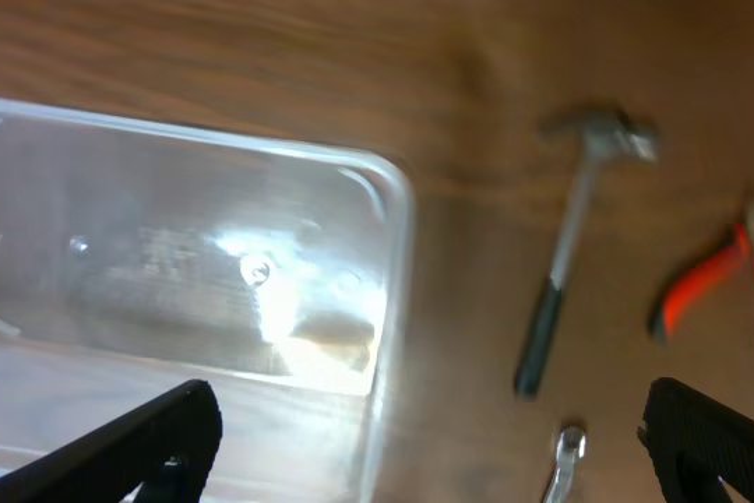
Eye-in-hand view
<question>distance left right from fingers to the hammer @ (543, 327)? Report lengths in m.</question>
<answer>right by 0.075 m</answer>
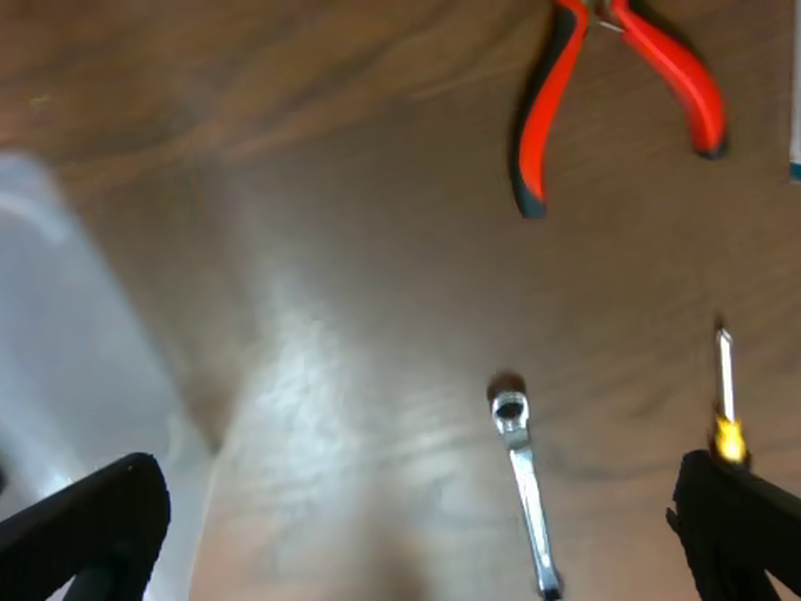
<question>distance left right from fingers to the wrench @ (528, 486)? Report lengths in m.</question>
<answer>right by 0.061 m</answer>
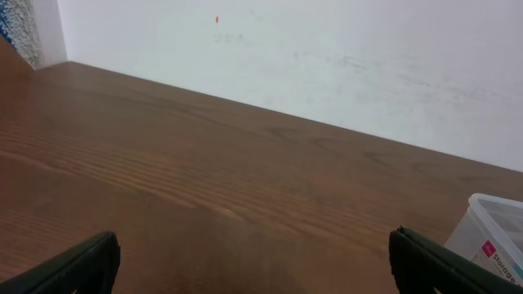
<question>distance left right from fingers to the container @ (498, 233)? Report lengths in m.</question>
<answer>right by 0.219 m</answer>
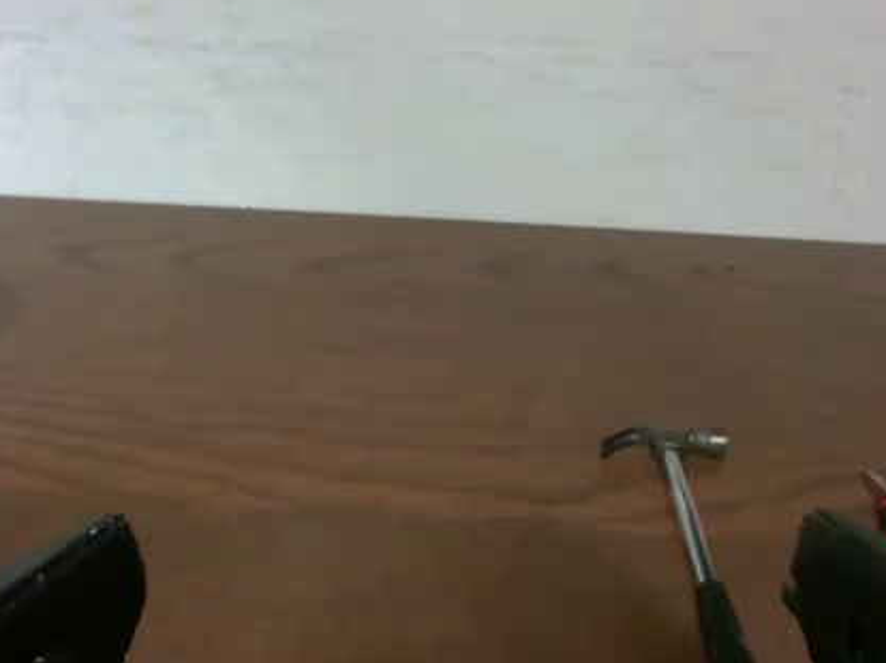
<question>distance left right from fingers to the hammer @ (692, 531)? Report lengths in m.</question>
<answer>right by 0.105 m</answer>
